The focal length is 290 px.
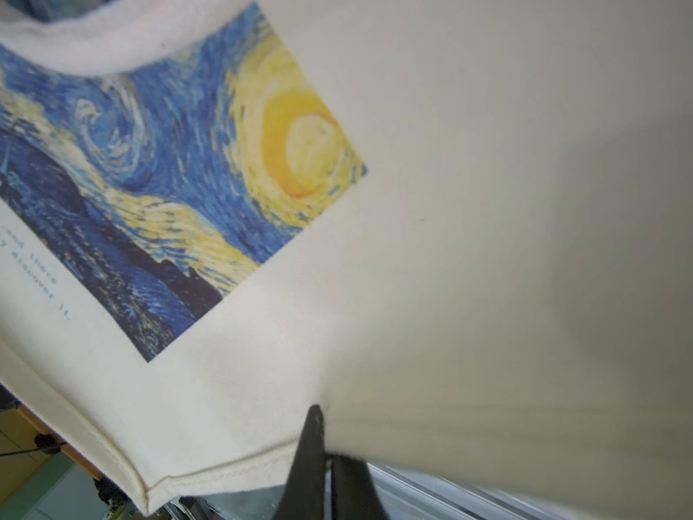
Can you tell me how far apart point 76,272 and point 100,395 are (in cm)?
7.0

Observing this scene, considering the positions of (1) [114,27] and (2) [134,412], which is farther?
(2) [134,412]

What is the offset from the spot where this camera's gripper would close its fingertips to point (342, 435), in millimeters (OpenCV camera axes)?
(6, -5, -17)

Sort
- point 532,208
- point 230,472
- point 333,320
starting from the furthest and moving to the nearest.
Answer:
point 230,472
point 333,320
point 532,208

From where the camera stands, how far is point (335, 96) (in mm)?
67

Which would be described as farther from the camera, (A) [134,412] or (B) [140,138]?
(A) [134,412]

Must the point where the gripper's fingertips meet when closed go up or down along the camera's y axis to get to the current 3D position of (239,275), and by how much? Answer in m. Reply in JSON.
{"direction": "up", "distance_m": 0.044}

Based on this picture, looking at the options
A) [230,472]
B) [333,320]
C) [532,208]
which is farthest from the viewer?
[230,472]

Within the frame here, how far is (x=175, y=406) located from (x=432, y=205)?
5.52 inches

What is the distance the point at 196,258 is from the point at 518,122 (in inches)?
3.82

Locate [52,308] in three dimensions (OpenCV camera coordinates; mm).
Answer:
(-141, 22, 128)

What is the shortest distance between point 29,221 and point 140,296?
2.23 inches

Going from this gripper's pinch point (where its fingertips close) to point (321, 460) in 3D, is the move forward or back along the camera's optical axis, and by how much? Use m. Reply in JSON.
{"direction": "back", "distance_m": 0.025}

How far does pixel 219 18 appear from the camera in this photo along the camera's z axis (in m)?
0.065

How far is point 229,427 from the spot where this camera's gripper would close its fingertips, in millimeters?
58

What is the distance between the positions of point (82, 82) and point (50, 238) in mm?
69

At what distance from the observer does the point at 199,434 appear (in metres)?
0.135

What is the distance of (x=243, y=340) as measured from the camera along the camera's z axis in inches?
4.19

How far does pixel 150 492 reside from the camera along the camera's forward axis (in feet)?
0.551

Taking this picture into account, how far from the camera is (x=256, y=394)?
115 millimetres

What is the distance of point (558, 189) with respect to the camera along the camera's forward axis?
0.219ft

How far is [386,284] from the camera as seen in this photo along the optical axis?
0.280 feet

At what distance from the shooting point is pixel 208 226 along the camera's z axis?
0.296ft

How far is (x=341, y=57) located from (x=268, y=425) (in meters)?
0.125

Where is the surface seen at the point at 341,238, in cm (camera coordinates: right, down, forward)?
(-0.2, -0.6, 8.2)

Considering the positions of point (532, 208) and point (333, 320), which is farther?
point (333, 320)

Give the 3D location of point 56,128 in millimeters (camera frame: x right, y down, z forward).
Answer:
(-98, -41, 89)
